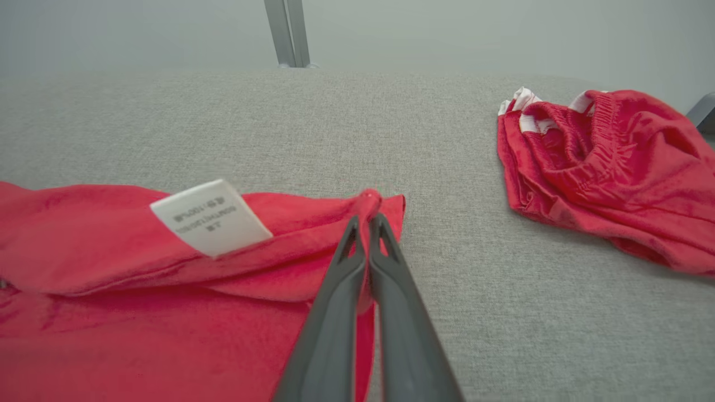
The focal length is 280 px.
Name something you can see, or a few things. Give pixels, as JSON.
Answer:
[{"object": "white care label", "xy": [209, 216]}]

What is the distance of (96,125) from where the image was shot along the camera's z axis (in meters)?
0.264

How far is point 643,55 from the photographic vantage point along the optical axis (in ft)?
1.806

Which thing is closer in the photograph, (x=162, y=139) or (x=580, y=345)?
(x=580, y=345)

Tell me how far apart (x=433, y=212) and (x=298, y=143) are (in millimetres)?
128

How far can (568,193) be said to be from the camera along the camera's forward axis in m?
0.183

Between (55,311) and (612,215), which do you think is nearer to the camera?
(55,311)

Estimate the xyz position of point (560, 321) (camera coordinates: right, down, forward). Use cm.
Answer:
(11.5, 7.0, 15.3)

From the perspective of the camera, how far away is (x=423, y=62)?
0.610 m

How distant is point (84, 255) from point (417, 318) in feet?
0.612

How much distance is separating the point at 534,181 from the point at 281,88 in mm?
265

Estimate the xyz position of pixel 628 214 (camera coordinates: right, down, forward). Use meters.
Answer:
(0.175, 0.010, 0.173)

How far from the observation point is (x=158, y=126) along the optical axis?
0.259 metres

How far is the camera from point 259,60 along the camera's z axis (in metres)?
0.640

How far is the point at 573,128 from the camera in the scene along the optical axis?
0.724 feet

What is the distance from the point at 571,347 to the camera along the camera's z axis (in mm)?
145

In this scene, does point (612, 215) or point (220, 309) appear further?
point (612, 215)

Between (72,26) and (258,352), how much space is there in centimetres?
91.1
